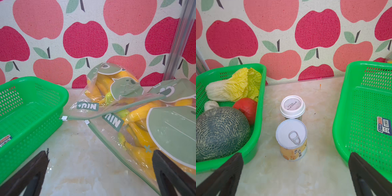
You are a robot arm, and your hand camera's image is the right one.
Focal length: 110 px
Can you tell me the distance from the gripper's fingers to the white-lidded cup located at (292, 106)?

Distance is 8.5 inches.

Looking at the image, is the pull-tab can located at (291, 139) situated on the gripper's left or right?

That's left.

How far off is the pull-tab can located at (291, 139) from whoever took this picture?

Approximately 10.0 inches.

